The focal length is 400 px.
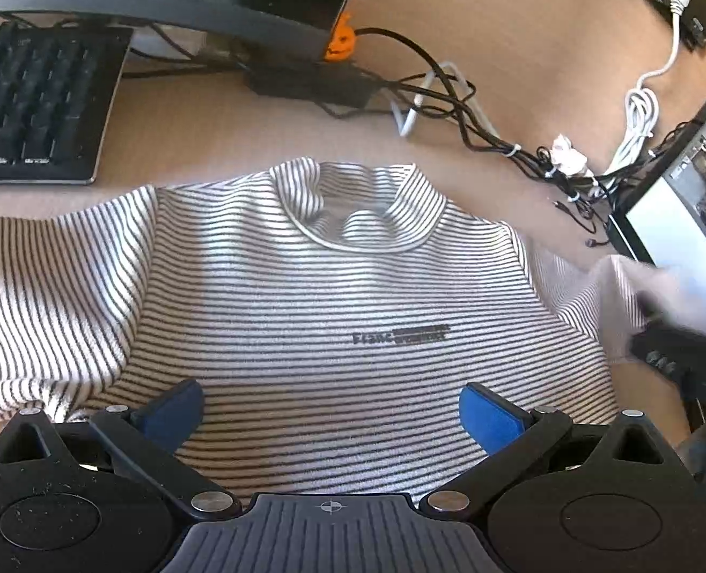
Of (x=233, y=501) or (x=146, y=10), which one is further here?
(x=146, y=10)

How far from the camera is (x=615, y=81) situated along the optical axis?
1.225 ft

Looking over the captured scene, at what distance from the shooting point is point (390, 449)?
164 millimetres

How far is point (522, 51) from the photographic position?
1.159 ft

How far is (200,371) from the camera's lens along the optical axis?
150 millimetres

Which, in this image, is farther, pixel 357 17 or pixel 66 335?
pixel 357 17

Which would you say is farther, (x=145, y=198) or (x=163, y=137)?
(x=163, y=137)

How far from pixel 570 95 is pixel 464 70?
0.489ft

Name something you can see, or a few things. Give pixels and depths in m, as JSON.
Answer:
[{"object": "bench", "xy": [248, 117], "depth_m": 0.278}, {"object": "striped shirt", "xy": [329, 299], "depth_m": 0.195}]

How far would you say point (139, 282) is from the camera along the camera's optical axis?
15.1cm

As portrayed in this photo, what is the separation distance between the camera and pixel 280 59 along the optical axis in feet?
0.979

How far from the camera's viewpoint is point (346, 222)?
225 millimetres

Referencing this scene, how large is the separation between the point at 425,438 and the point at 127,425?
0.133m

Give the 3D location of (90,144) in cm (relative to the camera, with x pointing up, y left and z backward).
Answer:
(7.7, 14.0, -17.2)

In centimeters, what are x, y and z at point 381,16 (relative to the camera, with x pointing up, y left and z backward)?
(25.8, -3.0, -31.9)

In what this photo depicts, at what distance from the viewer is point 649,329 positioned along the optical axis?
0.642 feet

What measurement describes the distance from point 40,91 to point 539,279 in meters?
0.339

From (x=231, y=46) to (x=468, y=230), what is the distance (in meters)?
0.253
